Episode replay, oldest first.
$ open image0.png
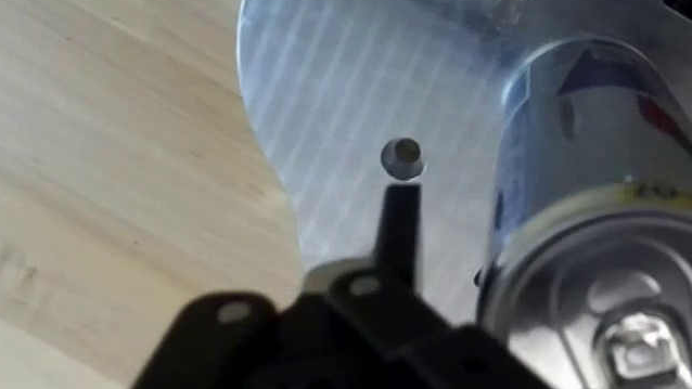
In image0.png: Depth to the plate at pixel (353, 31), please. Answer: Depth: 0.259 m.
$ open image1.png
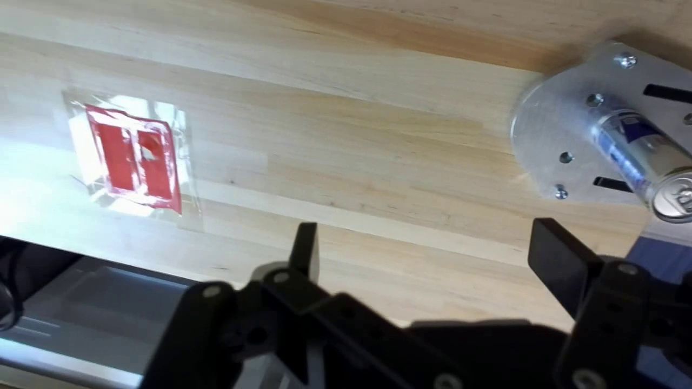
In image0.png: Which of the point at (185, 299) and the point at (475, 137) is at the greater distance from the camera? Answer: The farther one is the point at (185, 299).
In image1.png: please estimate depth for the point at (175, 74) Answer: The point at (175, 74) sits about 0.525 m away.
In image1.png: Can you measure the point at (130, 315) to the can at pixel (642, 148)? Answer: ~1.462 m
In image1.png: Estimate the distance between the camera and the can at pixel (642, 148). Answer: The can at pixel (642, 148) sits about 0.351 m away.
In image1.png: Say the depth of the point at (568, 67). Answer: Roughly 0.420 m.
